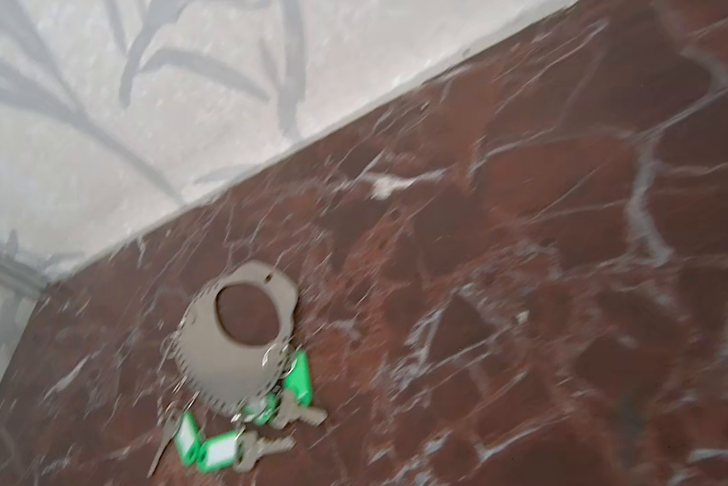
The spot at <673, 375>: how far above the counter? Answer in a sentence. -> Its height is 0.0 cm.
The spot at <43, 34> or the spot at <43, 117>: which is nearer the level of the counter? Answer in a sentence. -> The spot at <43, 117> is lower.
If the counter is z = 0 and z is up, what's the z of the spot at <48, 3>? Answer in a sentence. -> It's 22.9 cm up.
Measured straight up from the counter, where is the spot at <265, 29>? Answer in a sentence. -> It's 9.7 cm up.
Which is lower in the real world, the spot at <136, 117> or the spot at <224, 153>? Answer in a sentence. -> It's the spot at <224, 153>.
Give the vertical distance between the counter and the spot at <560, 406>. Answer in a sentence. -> It's 0.0 cm up.
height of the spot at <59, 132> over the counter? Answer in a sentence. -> It's 14.5 cm up.
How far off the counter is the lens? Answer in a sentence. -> The camera is at 24.6 cm.
